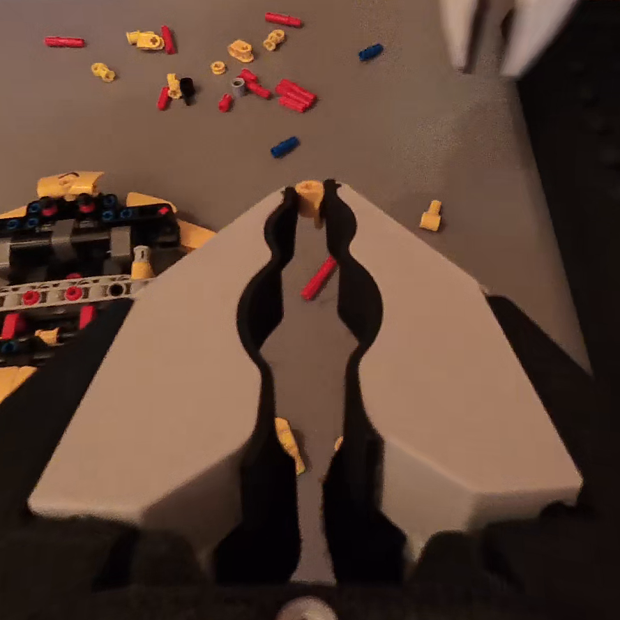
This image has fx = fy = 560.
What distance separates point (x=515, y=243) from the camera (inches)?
9.9 inches, roughly.

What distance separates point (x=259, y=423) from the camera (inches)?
3.0 inches, roughly.

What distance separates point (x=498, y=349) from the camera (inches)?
3.4 inches, roughly.

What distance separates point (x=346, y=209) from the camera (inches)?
4.7 inches, roughly.

